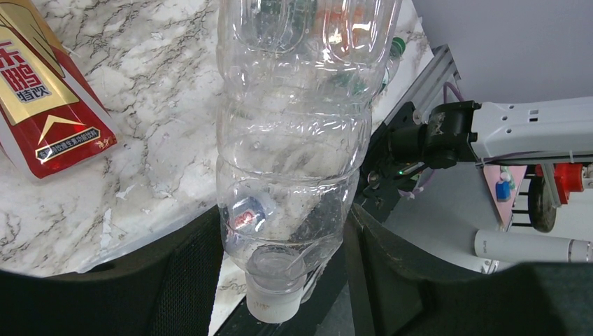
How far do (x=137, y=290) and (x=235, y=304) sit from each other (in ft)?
1.02

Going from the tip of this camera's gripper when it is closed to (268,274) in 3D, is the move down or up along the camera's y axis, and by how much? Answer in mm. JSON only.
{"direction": "down", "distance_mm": 25}

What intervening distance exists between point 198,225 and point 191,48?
272mm

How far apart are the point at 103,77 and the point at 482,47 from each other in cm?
69.1

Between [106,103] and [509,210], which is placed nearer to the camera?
[106,103]

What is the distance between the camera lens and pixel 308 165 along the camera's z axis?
115 millimetres

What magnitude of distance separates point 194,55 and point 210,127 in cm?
7.7

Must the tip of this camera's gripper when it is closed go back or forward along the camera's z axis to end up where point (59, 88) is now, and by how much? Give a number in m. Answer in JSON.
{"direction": "forward", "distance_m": 0.050}

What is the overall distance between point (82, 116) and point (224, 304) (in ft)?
0.78

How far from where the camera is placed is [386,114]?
0.54 m

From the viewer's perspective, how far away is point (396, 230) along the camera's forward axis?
1.777 feet

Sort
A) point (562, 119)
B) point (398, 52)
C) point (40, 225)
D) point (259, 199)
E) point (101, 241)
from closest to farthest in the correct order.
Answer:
point (259, 199)
point (40, 225)
point (101, 241)
point (562, 119)
point (398, 52)

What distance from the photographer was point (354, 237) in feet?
0.39

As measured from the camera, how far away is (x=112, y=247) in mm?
272

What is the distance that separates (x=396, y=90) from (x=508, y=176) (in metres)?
0.52

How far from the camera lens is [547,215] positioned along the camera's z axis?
1606 mm

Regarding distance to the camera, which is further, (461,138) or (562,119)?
(461,138)

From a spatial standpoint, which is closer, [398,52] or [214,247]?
[214,247]

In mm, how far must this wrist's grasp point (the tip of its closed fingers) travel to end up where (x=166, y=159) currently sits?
202

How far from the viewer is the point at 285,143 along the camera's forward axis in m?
0.11

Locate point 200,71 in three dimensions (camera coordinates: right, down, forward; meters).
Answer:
(-0.108, -0.109, 0.328)

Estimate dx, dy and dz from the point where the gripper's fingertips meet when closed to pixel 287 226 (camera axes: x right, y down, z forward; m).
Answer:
(0.002, 0.003, -0.029)

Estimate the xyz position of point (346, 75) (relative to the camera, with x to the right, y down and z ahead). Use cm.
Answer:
(1.7, -3.5, 10.9)

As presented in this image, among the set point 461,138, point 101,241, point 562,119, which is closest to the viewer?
point 101,241

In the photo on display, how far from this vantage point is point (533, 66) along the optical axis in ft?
1.97

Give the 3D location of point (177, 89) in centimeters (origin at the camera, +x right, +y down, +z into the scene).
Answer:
(-12.6, -8.5, 31.2)

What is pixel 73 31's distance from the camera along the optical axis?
0.26 metres
